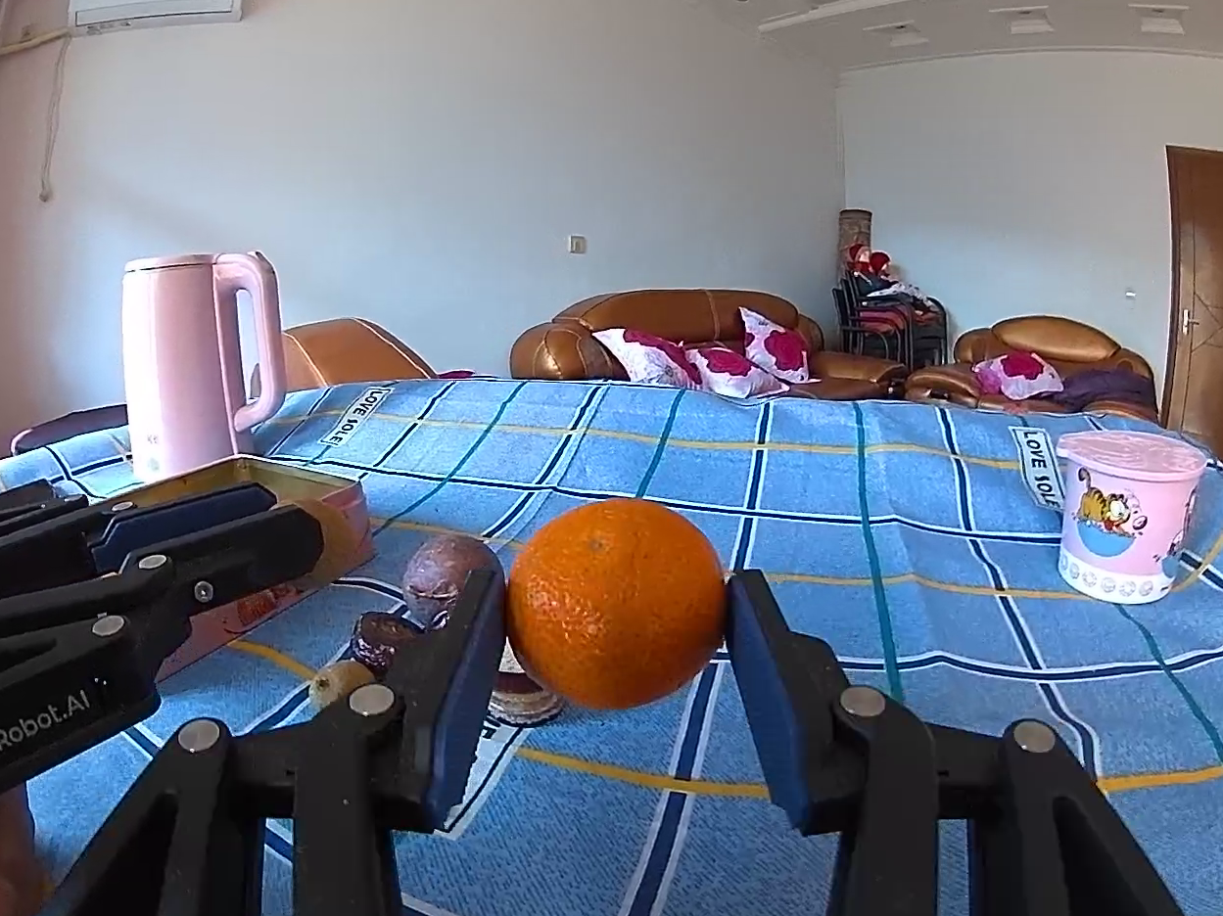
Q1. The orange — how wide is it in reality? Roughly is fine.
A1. About 4 cm

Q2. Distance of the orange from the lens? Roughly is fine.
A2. About 11 cm

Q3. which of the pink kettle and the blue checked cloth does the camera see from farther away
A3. The pink kettle

